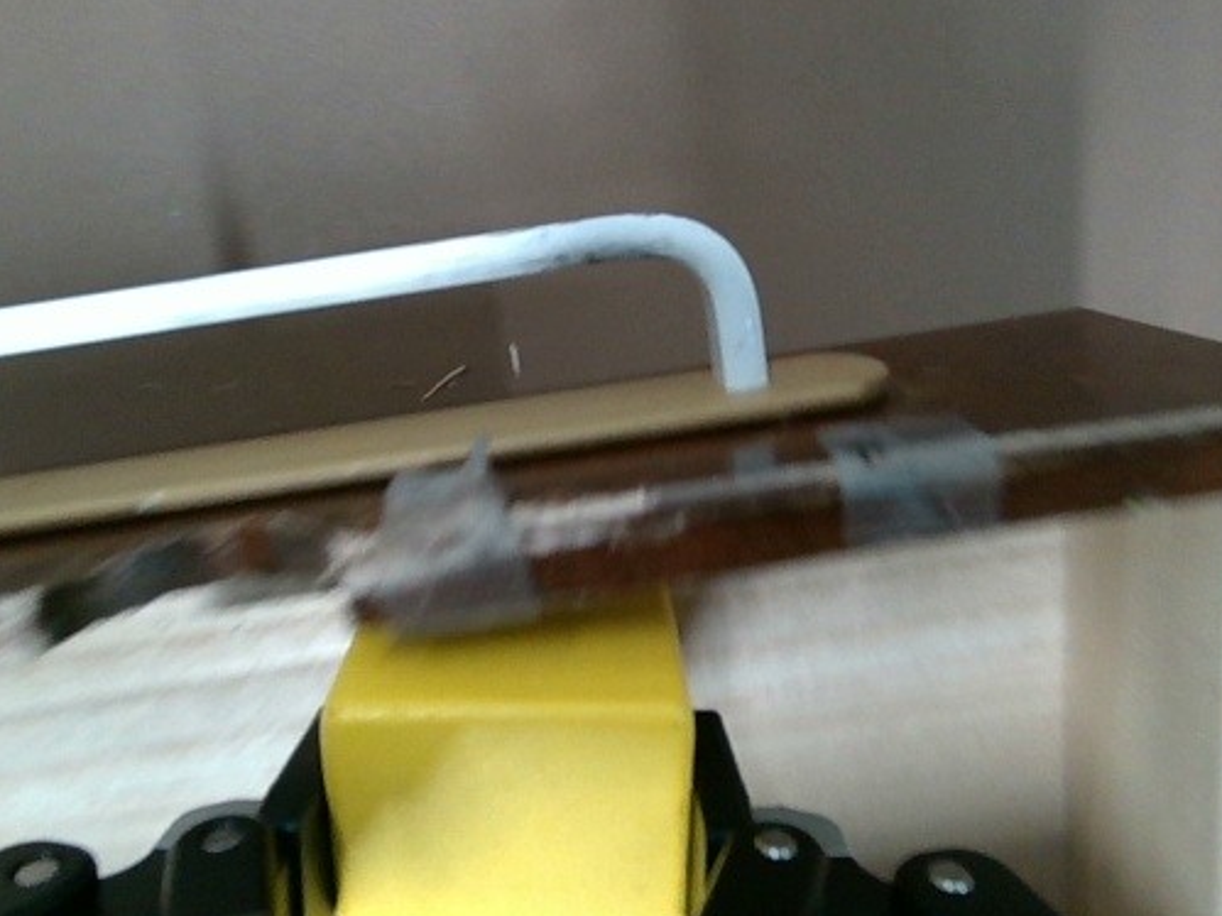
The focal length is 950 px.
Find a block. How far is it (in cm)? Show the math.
Pixel: (513, 804)
Edge pixels: (335, 824), (691, 791)
Size in the image = √((691 - 335)² + (824 - 791)²) = 358 px
True size ≈ 4.8 cm
Distance from the camera = focal length × true size / size in the image = 950 × 4.8 / 358 = 12.7 cm
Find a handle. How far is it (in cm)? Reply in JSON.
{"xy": [287, 297], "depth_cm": 14.5}
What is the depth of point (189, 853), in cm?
11.2
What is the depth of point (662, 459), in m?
0.13
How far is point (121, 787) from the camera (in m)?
0.20
